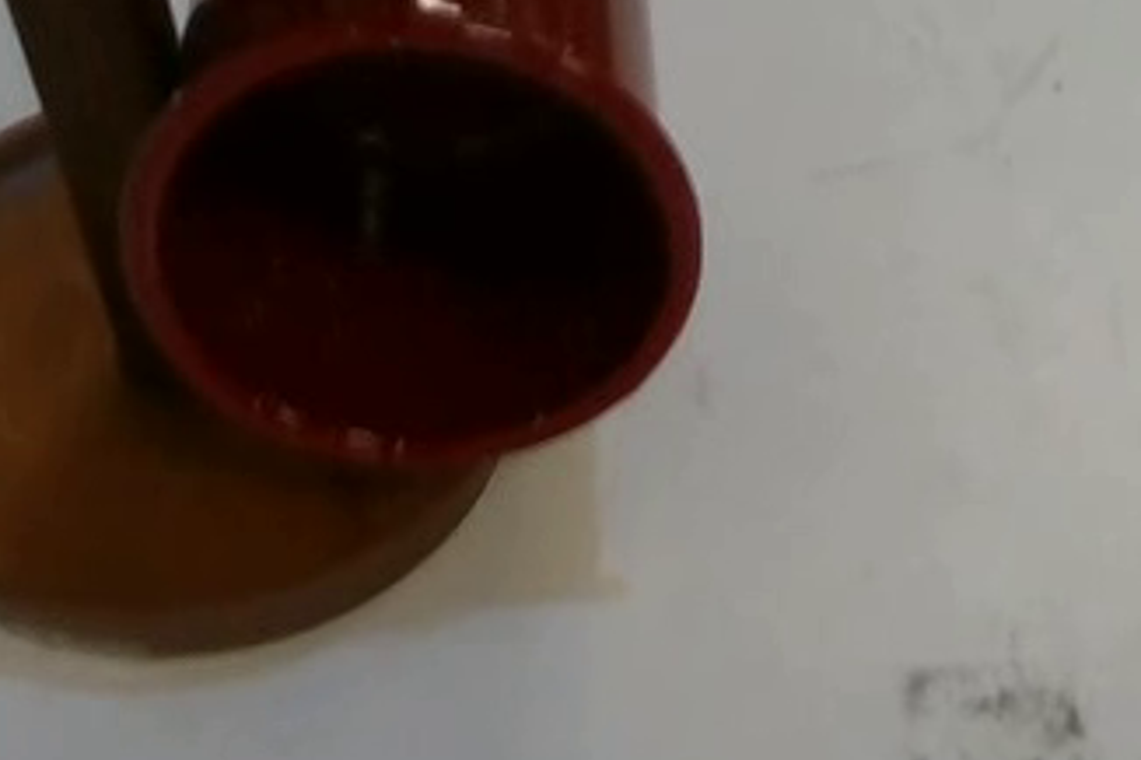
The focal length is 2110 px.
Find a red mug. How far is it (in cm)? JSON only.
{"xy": [418, 218], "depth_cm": 43.5}
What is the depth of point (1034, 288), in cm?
47.3
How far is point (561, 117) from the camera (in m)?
0.431
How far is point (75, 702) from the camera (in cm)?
42.0
